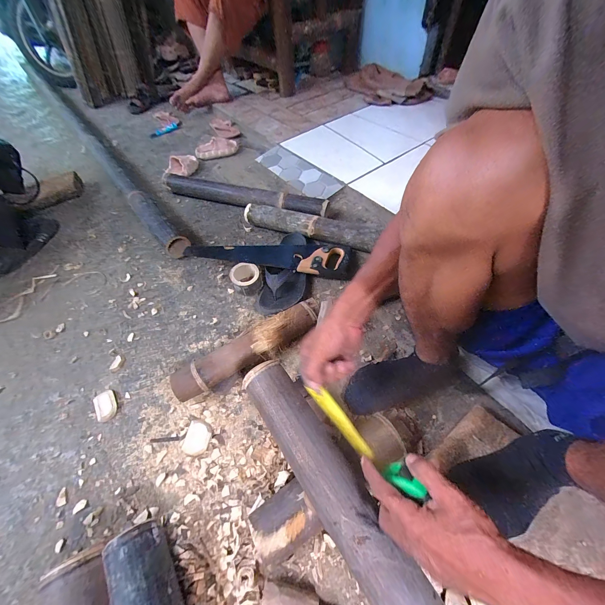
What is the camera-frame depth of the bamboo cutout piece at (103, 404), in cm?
56.4
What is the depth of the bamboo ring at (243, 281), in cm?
71.3
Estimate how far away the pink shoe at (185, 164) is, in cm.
104.9
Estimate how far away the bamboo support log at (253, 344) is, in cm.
59.3
